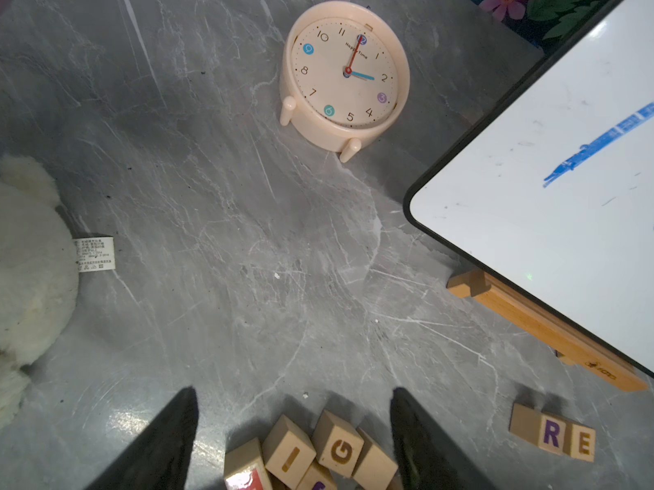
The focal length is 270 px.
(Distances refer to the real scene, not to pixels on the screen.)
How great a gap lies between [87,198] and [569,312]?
16.94 inches

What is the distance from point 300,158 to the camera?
272 millimetres

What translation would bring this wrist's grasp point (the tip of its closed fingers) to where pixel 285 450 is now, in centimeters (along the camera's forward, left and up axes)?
(11.2, 2.3, -9.6)

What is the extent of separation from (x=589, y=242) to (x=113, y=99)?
391 mm

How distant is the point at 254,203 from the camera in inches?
9.91

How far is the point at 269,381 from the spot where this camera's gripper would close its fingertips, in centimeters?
16.0

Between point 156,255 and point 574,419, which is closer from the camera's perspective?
point 156,255

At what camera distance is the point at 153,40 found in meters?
0.24

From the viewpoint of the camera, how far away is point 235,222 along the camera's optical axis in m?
0.24

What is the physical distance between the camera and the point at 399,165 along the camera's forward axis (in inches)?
12.09

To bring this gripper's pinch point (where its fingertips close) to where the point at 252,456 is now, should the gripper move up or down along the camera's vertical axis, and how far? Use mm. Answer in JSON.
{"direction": "down", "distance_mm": 101}

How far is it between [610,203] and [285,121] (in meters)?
0.24

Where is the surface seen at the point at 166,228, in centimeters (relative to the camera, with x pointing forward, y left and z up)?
(22.5, 14.0, 1.3)

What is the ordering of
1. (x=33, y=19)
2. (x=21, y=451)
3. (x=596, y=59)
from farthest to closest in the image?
(x=33, y=19) → (x=21, y=451) → (x=596, y=59)

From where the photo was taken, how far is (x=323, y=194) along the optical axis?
0.28 meters

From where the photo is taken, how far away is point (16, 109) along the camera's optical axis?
0.20m

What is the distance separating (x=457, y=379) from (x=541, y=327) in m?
0.09

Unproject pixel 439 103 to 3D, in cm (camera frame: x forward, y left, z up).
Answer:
(33.4, -12.8, 15.4)

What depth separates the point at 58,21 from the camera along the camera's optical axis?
0.22 meters

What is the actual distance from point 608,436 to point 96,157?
60.3 centimetres

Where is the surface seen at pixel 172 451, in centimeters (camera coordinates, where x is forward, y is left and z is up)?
(6.4, 3.8, -4.8)

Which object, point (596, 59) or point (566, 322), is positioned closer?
point (596, 59)

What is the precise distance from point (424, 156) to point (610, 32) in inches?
7.13

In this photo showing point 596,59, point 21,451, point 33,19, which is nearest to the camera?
point 596,59

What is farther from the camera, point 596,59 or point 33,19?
point 33,19

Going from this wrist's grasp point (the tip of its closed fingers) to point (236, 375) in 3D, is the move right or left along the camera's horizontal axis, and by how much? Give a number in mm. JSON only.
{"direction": "left", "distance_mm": 69}

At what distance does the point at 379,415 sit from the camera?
10.44 inches
